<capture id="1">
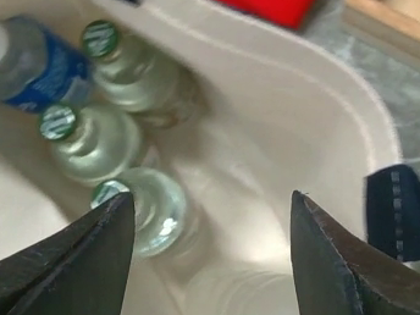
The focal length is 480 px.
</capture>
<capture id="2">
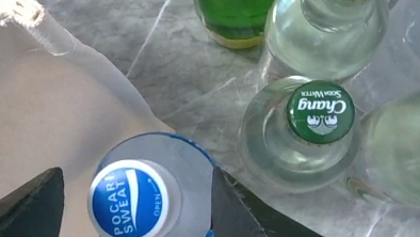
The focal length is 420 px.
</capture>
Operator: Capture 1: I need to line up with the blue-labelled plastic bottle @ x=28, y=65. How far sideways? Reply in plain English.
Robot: The TCP must translate sideways to align with the blue-labelled plastic bottle @ x=28, y=65, by 5.0 in to the left.
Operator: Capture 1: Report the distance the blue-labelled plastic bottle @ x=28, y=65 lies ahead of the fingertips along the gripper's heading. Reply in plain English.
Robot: The approach-axis offset between the TCP and the blue-labelled plastic bottle @ x=28, y=65 is 6.4 in.
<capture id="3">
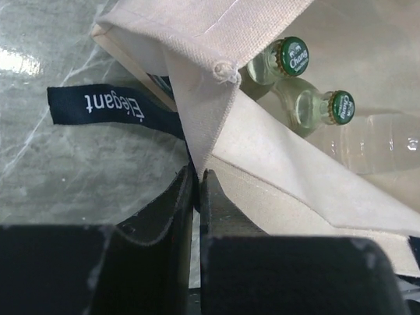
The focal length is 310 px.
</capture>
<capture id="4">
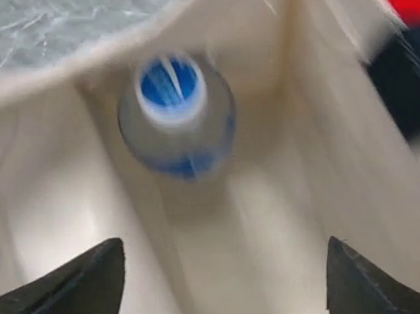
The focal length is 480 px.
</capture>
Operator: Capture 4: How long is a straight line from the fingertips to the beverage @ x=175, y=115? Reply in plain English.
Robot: The straight-line distance between the gripper tips and the beverage @ x=175, y=115 is 3.1 in.
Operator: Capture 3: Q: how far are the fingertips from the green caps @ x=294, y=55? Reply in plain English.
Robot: The separation between the fingertips and the green caps @ x=294, y=55 measures 4.4 in.
